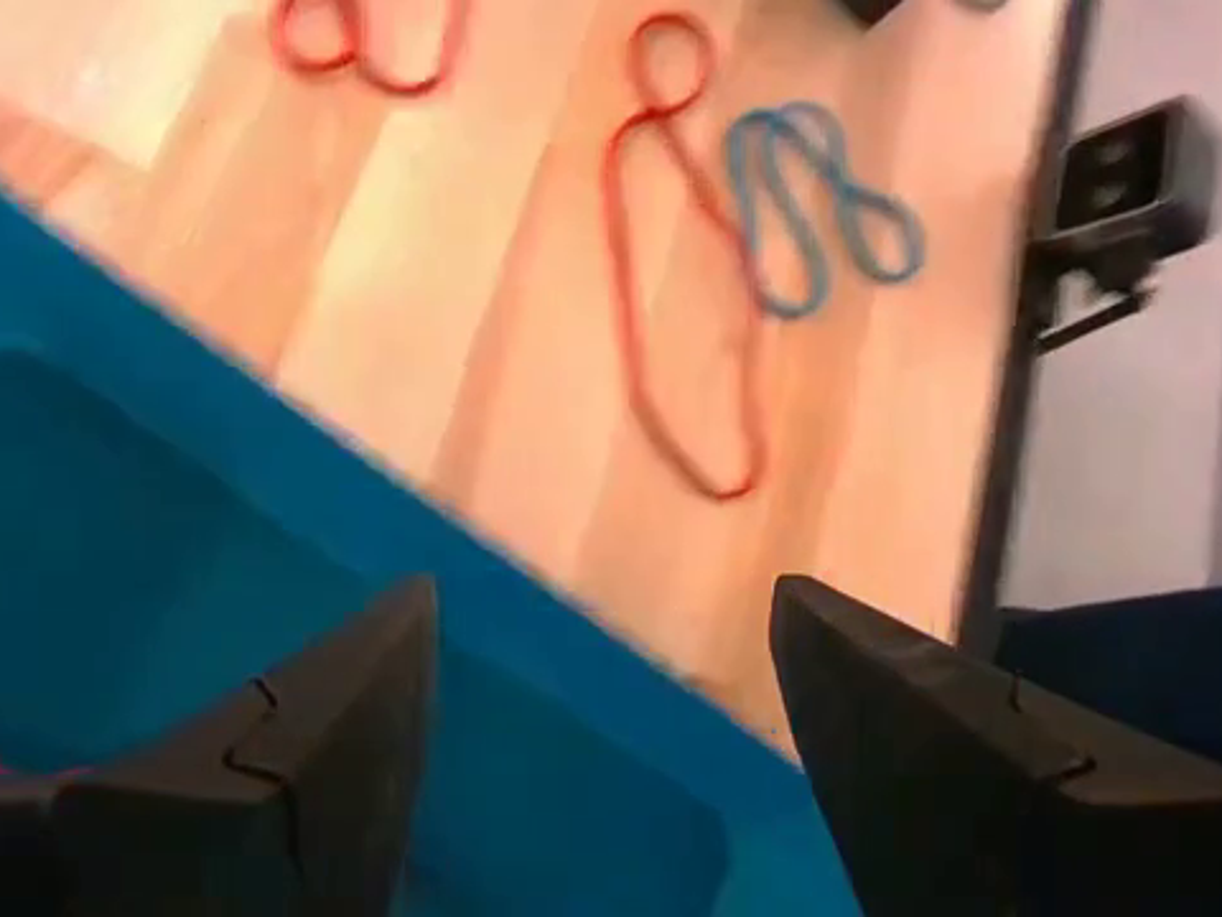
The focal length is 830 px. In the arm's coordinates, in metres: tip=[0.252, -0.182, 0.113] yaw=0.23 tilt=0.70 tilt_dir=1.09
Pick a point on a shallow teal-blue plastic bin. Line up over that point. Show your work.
Shallow teal-blue plastic bin: at (44, 526)
Spot straight below the gripper: (371, 605)
Offset right in the image ≈ -0.070 m
Offset up in the image ≈ 0.016 m
Image right, in the arm's axes = (cos(yaw), sin(yaw)) = (cos(0.23), sin(0.23)) = (0.974, 0.228)
Image up, in the arm's axes = (-sin(yaw), cos(yaw)) = (-0.228, 0.974)
Move = offset right × image right + offset up × image up = -0.070 × (0.974, 0.228) + 0.016 × (-0.228, 0.974) = (-0.072, 0.000) m
Goal = tip + move = (0.252, -0.182) + (-0.072, 0.000) = (0.180, -0.182) m
Length of the move = √((-0.072)² + 0.000²) = 0.072 m
Lined up before moving (within 0.02 m)? 0.072 ≥ 0.02, so no
